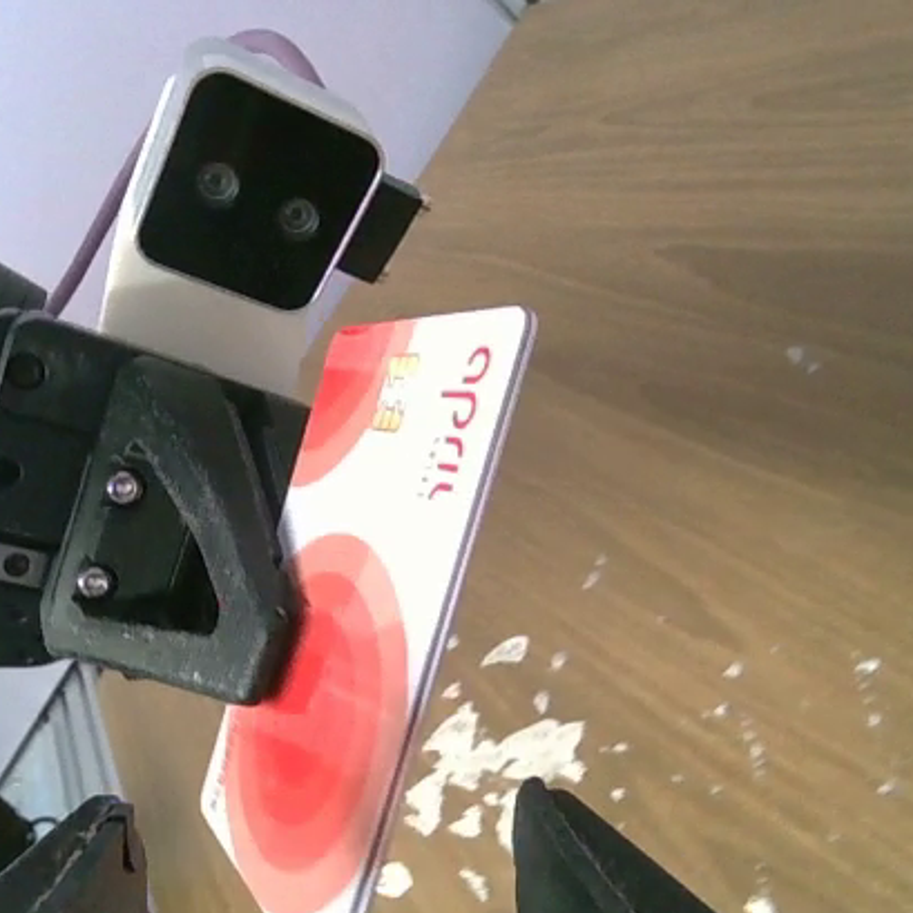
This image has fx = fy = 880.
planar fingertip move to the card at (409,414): 1.1 cm to the right, 3.5 cm up.
